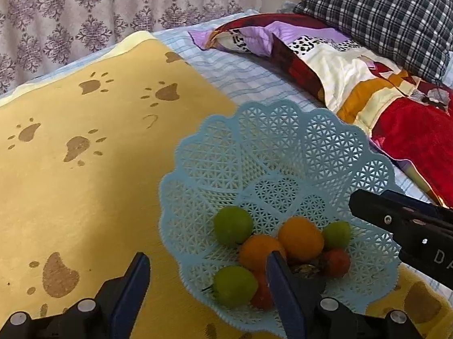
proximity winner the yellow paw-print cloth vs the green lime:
The green lime
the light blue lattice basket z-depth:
25.1 cm
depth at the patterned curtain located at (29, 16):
45.3 cm
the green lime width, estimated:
3.0 cm
